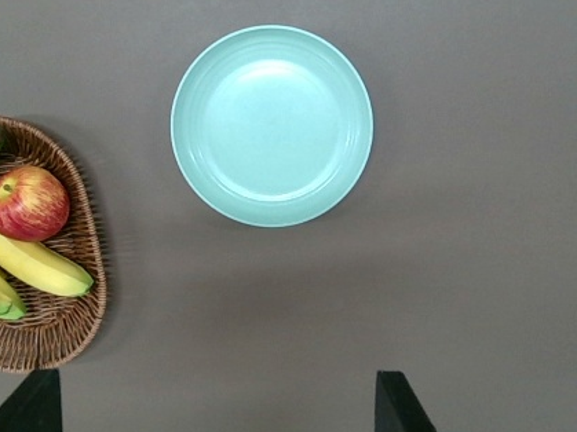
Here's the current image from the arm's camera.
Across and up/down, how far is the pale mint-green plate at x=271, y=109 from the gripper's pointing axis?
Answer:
Move the gripper 2.8 cm right and 10.1 cm up.
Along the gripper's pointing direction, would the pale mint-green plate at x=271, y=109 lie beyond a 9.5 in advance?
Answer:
yes
